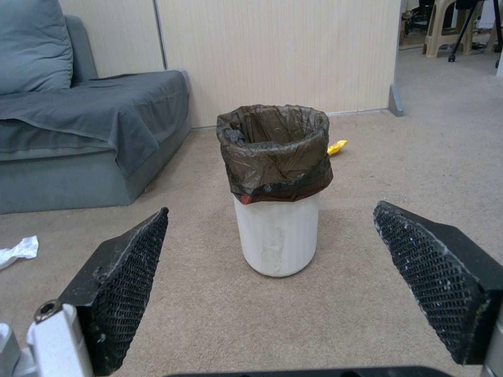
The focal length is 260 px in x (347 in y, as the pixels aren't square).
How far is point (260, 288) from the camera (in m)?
0.585
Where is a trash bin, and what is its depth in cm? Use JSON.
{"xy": [273, 145], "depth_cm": 47.2}
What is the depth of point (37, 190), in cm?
96.5
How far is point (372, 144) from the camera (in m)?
1.158
